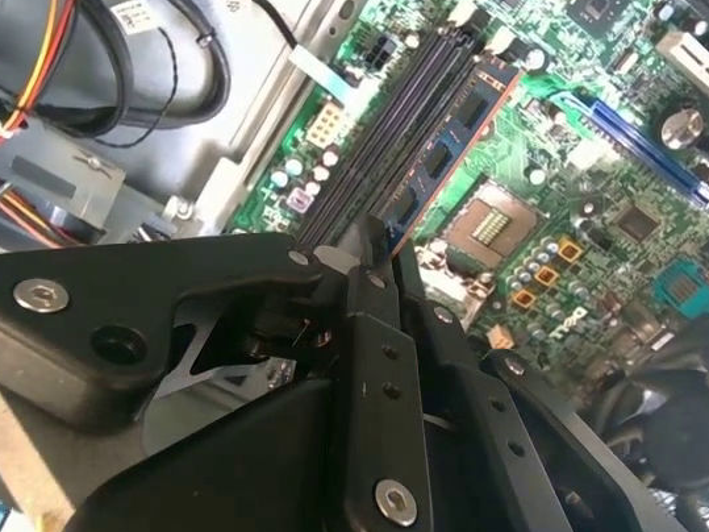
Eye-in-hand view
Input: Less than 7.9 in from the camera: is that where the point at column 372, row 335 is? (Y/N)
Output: Y
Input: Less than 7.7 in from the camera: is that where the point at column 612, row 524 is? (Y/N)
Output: Y
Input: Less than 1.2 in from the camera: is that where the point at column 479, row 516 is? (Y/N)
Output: N
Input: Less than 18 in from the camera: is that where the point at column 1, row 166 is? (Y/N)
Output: Y
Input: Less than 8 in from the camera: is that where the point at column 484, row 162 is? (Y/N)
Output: N
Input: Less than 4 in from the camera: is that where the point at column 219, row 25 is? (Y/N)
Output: N
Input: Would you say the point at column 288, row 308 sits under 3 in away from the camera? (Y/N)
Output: N
